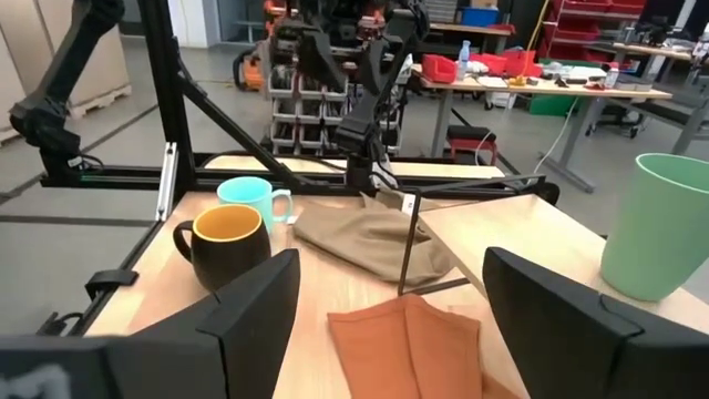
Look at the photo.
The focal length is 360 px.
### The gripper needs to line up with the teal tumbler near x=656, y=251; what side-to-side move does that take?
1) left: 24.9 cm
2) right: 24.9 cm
2)

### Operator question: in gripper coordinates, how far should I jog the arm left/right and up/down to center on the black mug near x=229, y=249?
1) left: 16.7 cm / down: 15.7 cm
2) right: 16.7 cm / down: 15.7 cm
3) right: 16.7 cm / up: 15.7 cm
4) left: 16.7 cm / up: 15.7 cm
1)

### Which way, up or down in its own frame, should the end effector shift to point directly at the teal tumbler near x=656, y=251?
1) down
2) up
1)

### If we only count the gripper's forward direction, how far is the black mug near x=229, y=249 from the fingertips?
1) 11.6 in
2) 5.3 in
1)

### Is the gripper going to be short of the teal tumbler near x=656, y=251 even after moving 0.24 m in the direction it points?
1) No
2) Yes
1)

